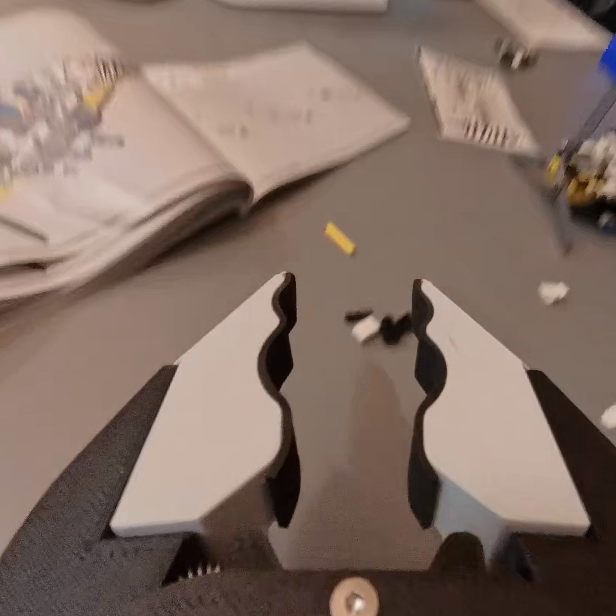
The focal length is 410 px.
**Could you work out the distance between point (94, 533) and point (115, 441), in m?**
0.02

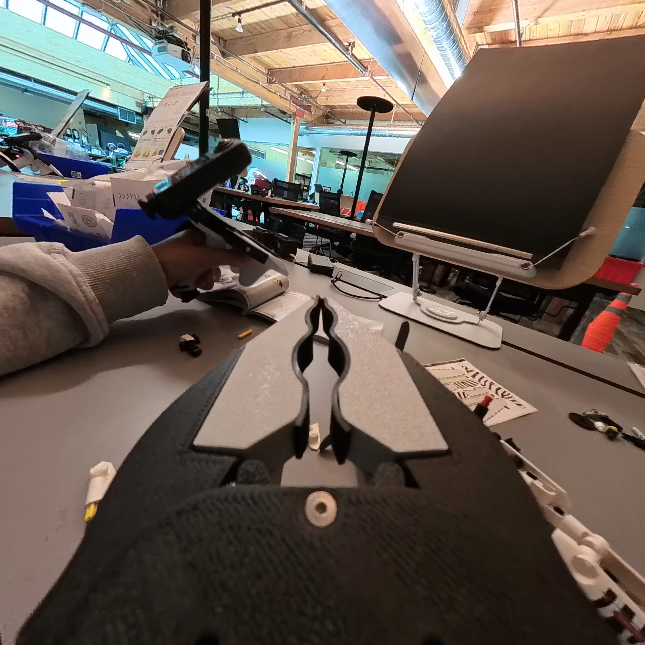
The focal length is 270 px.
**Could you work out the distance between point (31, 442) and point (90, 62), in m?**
7.62

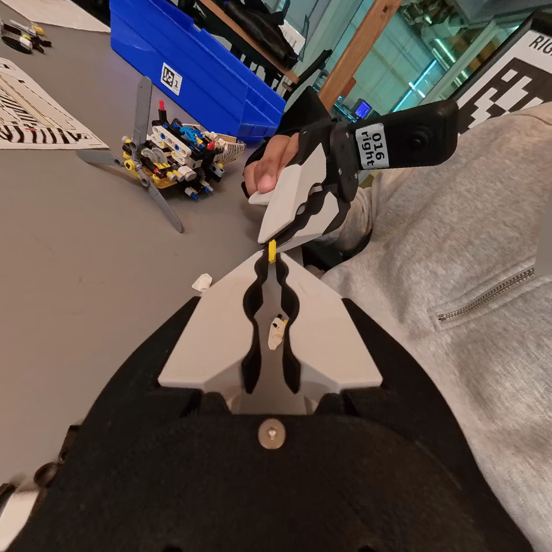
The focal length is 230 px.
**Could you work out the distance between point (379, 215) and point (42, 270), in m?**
0.38

